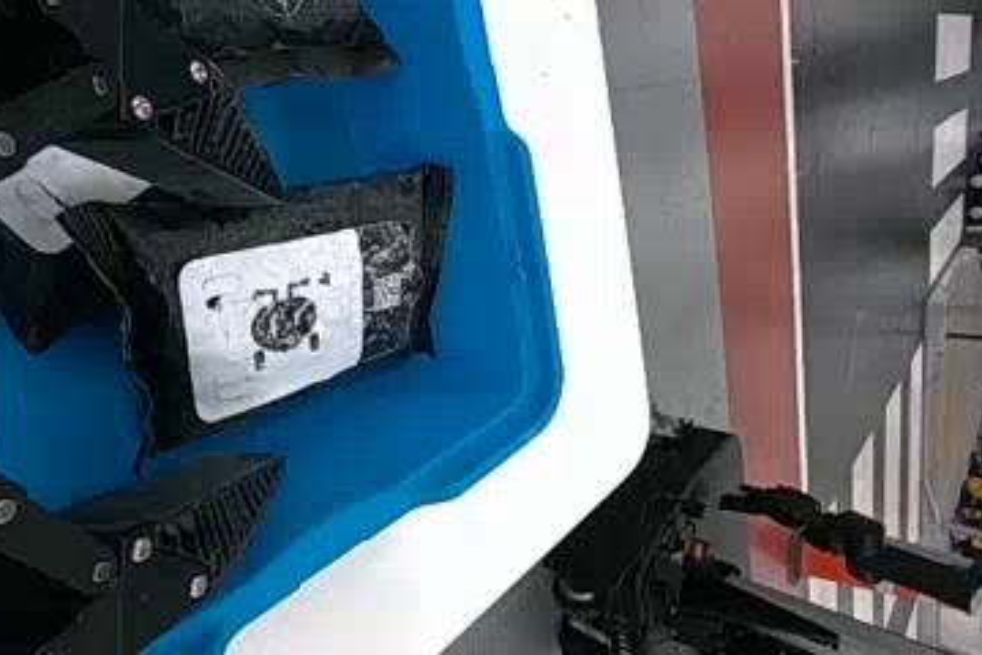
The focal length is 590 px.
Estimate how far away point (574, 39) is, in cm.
36.8
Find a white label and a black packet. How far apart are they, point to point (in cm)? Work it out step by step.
White label: at (64, 181), depth ≈ 16.0 cm
Black packet: at (219, 320), depth ≈ 18.0 cm
Offset in the image plane ≈ 5.1 cm
Depth offset = 18.0 − 16.0 = 2.0 cm
Total distance = √(offset in the image plane² + depth offset²) = √(5.1² + 2.0²) = 5.5 cm
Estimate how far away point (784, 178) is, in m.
2.626
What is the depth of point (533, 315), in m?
0.251
